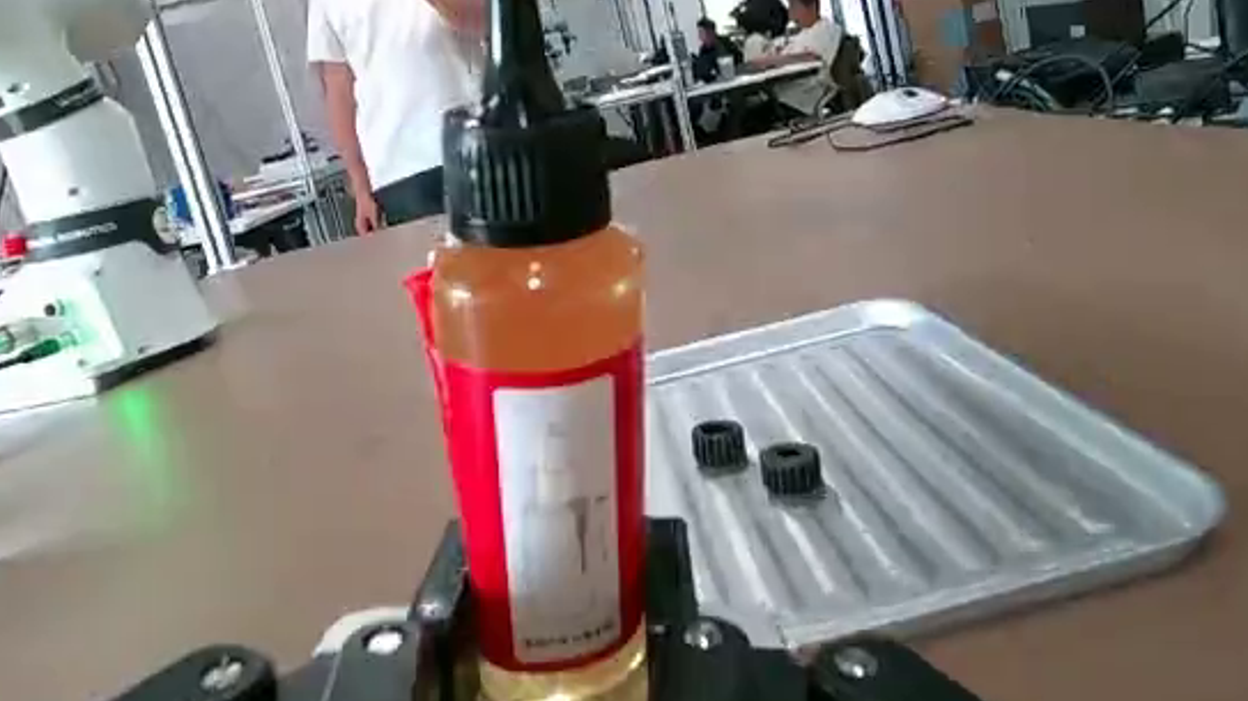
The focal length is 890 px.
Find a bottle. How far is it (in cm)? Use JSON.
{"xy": [538, 279], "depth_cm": 11.2}
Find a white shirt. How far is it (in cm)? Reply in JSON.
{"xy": [371, 21], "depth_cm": 213.7}
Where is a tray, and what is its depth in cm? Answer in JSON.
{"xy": [982, 497], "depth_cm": 29.0}
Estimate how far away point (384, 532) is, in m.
0.375
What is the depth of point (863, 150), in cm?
109.0
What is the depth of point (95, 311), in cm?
77.5
